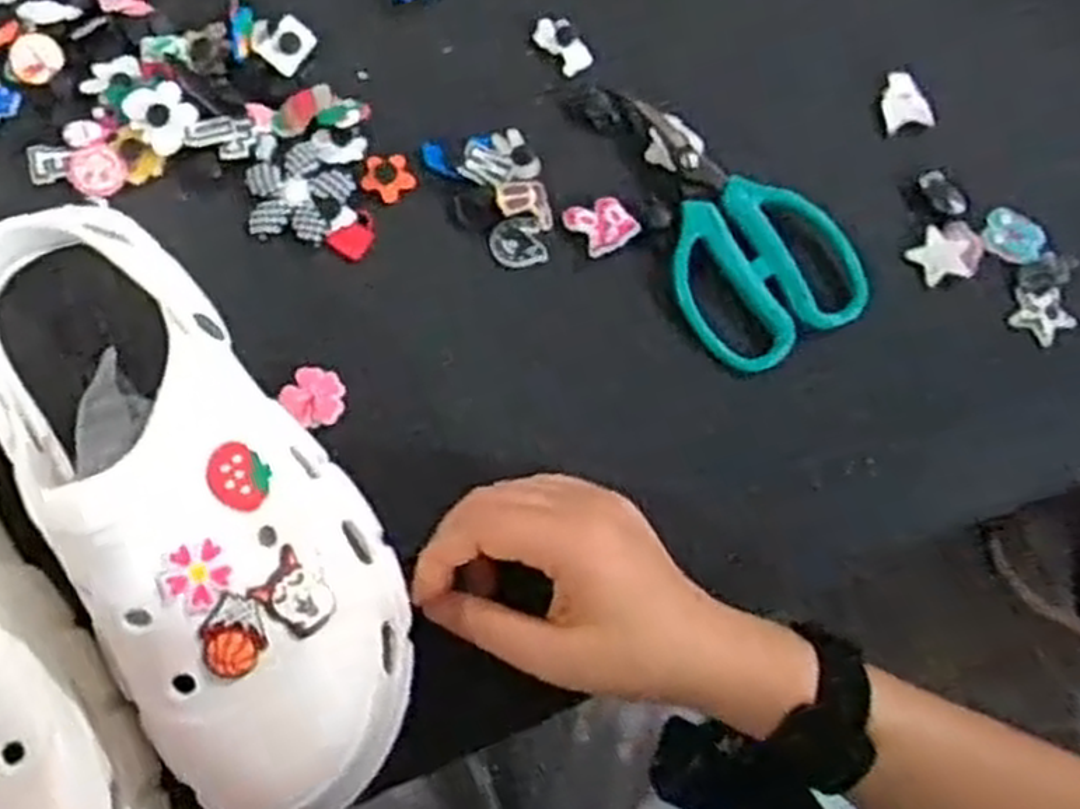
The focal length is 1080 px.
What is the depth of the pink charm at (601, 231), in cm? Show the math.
Edge pixels: (575, 205), (614, 252)
True span parallel to the image plane ≈ 2.9 cm
Span in the image = √((614 − 575)² + (252 − 205)²) = 61 px
Depth = focal length × true span / span in the image = 1080 × 2.9 / 61 = 51.3 cm
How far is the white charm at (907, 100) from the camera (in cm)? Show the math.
Edge pixels: (897, 70), (910, 125)
True span parallel to the image plane ≈ 2.8 cm
Span in the image = √((910 − 897)² + (125 − 70)²) = 57 px
Depth = focal length × true span / span in the image = 1080 × 2.8 / 57 = 53.1 cm
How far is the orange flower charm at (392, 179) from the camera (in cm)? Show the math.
Edge pixels: (359, 179), (418, 179)
True span parallel to the image plane ≈ 2.9 cm
Span in the image = 418 − 359 = 59 px
Depth = focal length × true span / span in the image = 1080 × 2.9 / 59 = 53.1 cm
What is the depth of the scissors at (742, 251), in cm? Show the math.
Edge pixels: (614, 93), (774, 366)
True span parallel to the image plane ≈ 15.0 cm
Span in the image = √((774 − 614)² + (366 − 93)²) = 316 px
Depth = focal length × true span / span in the image = 1080 × 15.0 / 316 = 51.3 cm
